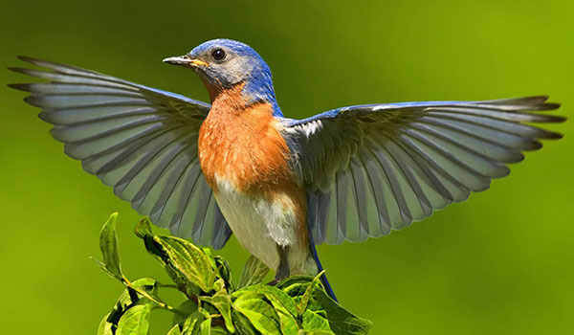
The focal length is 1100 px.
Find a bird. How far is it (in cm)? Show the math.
Pixel: (276, 153)
Endpoints: (51, 130), (556, 138)
Apparent size = sqrt((556 - 51)^2 + (138 - 130)^2) = 505 px
Real size: about 23.5 cm
Depth = focal length * real size / apparent size = 1100 * 23.5 / 505 = 51.2 cm
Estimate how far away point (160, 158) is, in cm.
54.4
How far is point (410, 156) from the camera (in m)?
0.51
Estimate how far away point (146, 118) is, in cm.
54.1
